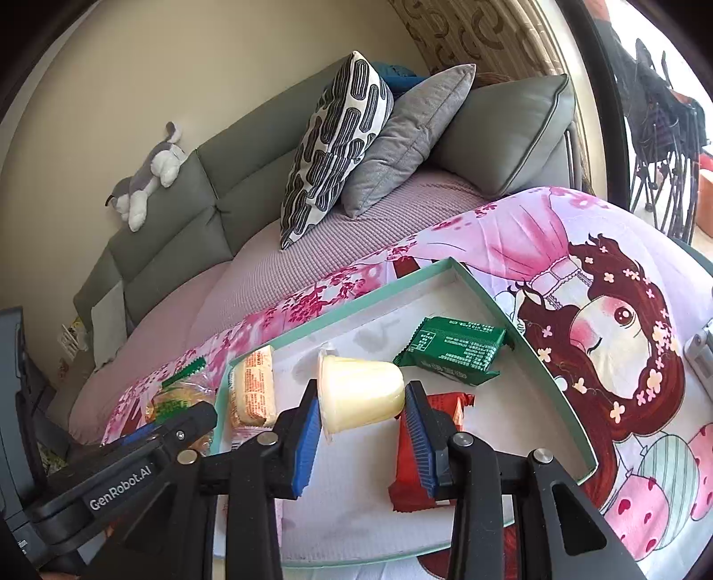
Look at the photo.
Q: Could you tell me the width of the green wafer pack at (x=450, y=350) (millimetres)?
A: 44
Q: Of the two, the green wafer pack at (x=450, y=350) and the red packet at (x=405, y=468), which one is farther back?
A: green wafer pack
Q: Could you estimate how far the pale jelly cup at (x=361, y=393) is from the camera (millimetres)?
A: 109
